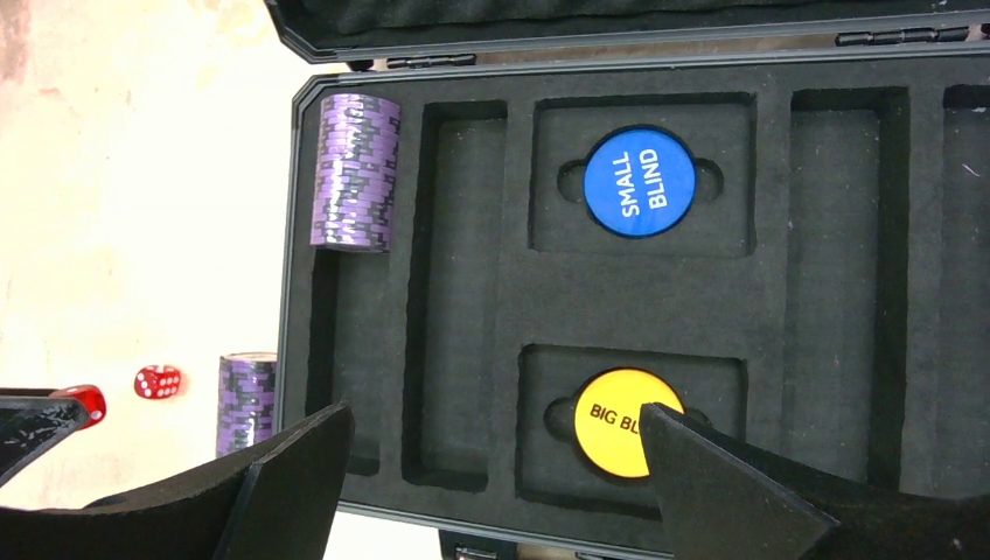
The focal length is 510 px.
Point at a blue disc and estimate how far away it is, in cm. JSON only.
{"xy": [641, 180], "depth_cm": 22.7}
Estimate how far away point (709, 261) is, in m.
0.202
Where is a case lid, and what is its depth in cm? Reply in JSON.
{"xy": [335, 32], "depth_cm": 24.5}
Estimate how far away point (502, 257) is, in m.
0.221
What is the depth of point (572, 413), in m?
0.231
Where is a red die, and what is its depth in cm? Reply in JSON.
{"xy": [159, 378], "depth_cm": 31.0}
